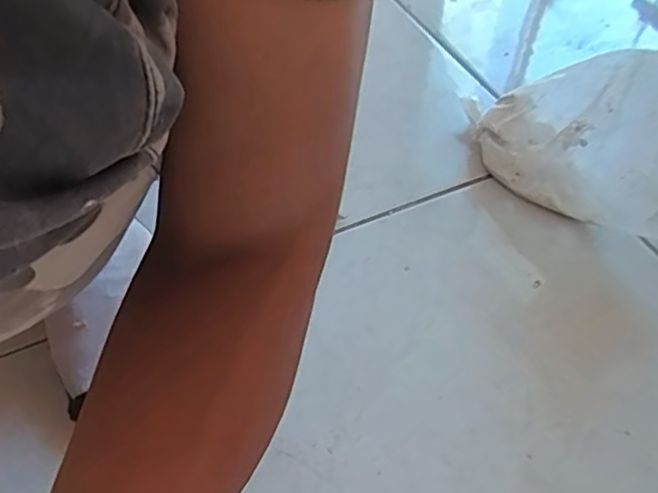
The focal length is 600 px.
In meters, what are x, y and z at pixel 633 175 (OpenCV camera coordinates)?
(0.226, -0.051, 0.469)

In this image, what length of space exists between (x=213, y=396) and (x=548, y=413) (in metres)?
0.27

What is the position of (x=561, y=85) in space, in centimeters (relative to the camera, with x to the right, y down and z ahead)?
(19.2, -13.2, 52.5)

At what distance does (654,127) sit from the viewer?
1.527 feet

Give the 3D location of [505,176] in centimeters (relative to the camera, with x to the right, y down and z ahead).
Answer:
(15.1, -5.8, 53.5)

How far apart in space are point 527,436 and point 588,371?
69 millimetres

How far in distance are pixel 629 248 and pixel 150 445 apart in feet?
1.37

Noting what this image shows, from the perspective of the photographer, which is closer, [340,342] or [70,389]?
[70,389]

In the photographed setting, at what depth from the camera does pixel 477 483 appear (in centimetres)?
37.3

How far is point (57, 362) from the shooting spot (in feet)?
1.28

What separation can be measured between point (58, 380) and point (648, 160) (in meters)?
0.45

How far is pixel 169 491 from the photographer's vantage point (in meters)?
0.22

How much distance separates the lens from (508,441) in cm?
39.1

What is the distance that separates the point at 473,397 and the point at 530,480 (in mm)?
62

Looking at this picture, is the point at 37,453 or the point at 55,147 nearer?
the point at 55,147

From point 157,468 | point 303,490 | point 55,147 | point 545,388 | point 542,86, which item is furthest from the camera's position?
point 542,86

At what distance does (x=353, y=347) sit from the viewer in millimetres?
431

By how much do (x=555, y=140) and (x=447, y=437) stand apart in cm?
25.4

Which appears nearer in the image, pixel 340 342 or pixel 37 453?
pixel 37 453

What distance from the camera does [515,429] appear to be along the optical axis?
39.6cm

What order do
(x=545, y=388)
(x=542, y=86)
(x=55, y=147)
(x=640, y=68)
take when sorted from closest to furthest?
1. (x=55, y=147)
2. (x=545, y=388)
3. (x=640, y=68)
4. (x=542, y=86)

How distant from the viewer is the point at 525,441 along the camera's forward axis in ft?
1.28

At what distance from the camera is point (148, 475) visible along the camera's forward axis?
0.732 feet
